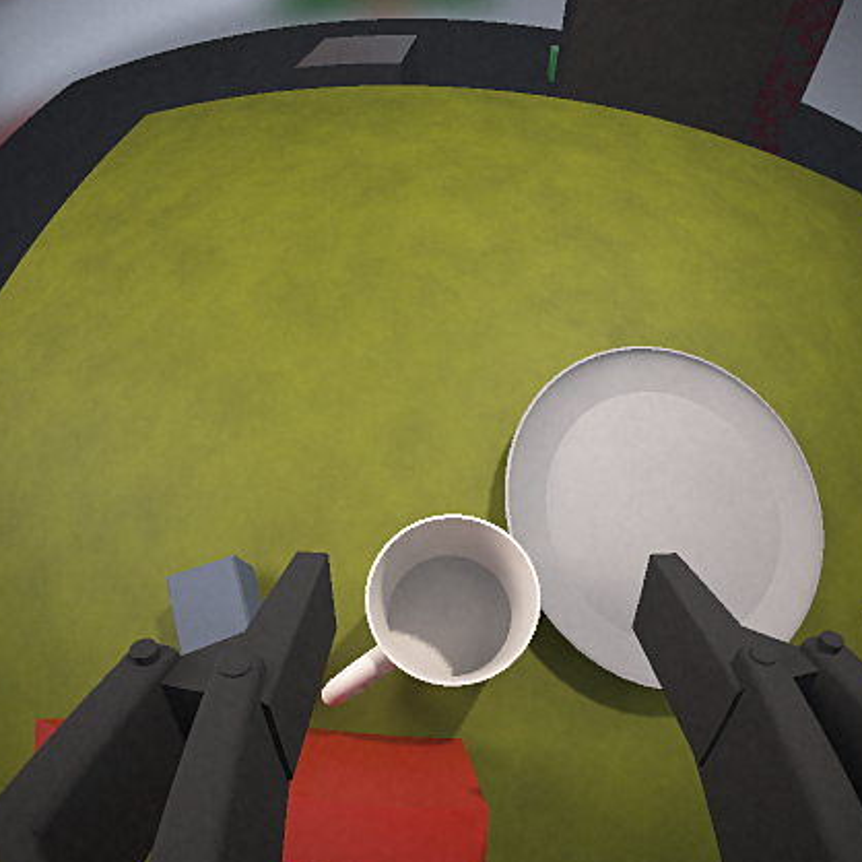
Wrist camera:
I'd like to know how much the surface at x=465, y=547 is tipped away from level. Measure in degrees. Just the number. 88
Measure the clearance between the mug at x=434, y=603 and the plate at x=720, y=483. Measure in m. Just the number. 0.007
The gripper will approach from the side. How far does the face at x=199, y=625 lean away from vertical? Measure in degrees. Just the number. 90
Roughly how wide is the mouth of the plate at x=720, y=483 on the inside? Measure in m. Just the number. 0.217
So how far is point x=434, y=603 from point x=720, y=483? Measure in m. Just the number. 0.198
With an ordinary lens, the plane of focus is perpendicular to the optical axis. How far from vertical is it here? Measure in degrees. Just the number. 62
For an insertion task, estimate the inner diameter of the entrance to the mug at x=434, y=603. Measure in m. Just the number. 0.069
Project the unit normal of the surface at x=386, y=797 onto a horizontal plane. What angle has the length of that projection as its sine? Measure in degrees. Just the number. 89
